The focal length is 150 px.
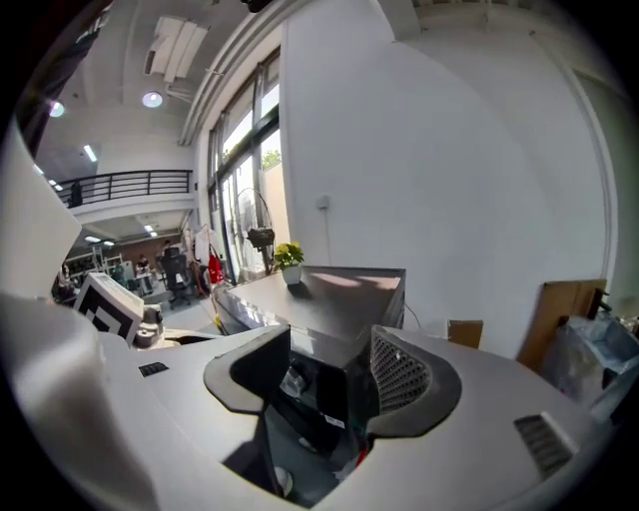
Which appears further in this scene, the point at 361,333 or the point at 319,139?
the point at 319,139

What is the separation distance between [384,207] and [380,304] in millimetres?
656

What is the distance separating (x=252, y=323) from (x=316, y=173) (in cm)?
104.9

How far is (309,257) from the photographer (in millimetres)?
1217

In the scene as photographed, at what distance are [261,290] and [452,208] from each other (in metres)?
0.946

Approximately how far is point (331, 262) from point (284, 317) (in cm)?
79.5

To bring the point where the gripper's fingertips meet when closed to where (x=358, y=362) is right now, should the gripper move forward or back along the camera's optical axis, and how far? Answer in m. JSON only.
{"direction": "forward", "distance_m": 0.082}

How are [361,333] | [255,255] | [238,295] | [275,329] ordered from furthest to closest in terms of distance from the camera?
[255,255] → [238,295] → [361,333] → [275,329]

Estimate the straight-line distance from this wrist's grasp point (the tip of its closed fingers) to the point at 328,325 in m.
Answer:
0.188

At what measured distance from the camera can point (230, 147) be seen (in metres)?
2.398

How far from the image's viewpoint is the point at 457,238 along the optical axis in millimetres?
617

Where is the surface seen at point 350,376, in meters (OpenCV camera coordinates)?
(0.034, 0.169, 0.172)

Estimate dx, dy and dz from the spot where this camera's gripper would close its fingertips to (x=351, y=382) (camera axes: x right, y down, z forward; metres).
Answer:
(0.044, 0.131, 0.068)

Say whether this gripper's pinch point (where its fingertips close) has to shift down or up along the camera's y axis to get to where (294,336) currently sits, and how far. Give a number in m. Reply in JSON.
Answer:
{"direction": "down", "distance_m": 0.097}

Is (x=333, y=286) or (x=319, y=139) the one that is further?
(x=319, y=139)

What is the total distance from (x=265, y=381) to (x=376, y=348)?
6.9 centimetres

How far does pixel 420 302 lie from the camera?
78.1 centimetres

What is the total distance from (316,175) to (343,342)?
3.577 feet

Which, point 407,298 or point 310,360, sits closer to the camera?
point 310,360

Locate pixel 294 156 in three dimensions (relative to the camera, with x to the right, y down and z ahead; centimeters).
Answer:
(-26.6, -81.6, 111.2)

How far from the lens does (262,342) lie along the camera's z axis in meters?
0.068

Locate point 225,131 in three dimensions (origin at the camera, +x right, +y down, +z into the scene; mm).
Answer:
(-2433, -2969, 2621)

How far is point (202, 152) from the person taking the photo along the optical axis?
126.86 inches

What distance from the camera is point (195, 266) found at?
8.760 feet

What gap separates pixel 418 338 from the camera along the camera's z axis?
0.068 m

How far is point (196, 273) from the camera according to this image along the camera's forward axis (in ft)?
8.752

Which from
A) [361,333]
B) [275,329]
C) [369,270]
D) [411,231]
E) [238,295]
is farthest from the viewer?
[411,231]
